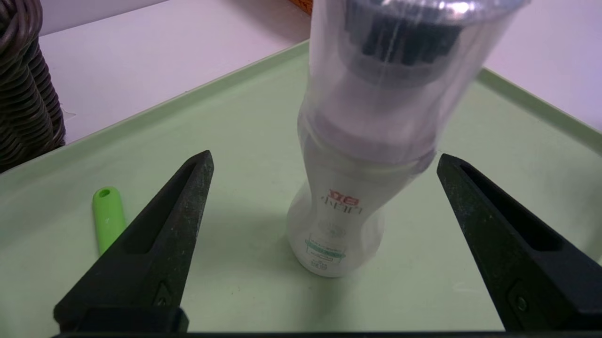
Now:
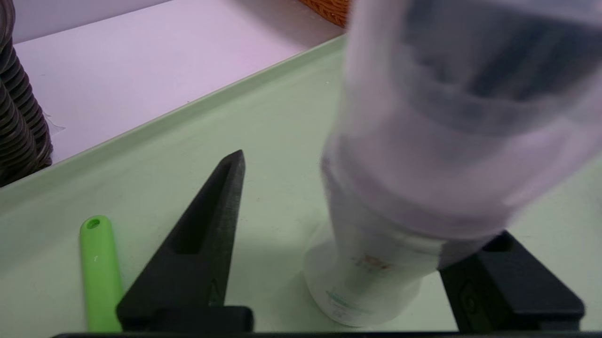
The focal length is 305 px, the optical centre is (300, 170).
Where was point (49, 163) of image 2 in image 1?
[62, 144]
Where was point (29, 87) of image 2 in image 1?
[48, 76]
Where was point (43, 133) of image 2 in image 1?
[58, 117]
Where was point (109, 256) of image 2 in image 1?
[118, 218]
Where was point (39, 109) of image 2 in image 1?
[56, 96]
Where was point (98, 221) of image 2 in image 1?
[108, 191]
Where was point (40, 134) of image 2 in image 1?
[56, 117]
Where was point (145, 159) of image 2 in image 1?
[148, 140]
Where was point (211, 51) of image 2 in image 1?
[206, 46]
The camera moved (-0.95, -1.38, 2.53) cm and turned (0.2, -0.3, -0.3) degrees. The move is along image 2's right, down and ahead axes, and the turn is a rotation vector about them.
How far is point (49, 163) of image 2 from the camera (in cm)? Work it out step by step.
Same point in image 1: (62, 144)
Lens distortion: small
Without the rotation = (62, 144) rotated by (-0.2, 0.3, 0.3) degrees = (65, 144)
Disparity in y = 144 − 163 = -19 px
Pixels from centre = 144 − 170 = -26 px
Depth = (focal length × move down − pixels from centre × move ahead) / disparity = (305 × (-1.38) − (-26) × 2.53) / (-19) = (-420.9 − (-65.78)) / (-19) = -355.12 / (-19) = 18.7 cm
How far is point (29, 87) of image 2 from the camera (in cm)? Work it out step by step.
Same point in image 1: (48, 76)
Lens distortion: small
Without the rotation = (48, 76) rotated by (-0.2, 0.3, 0.3) degrees = (51, 76)
Disparity in x = 51 − 29 = 22 px
Pixels from centre = 51 − 300 = -249 px
Depth = (focal length × move right − pixels from centre × move ahead) / disparity = (305 × (-0.95) − (-249) × 2.53) / 22 = (-289.75 − (-629.97)) / 22 = 340.22 / 22 = 15.5 cm
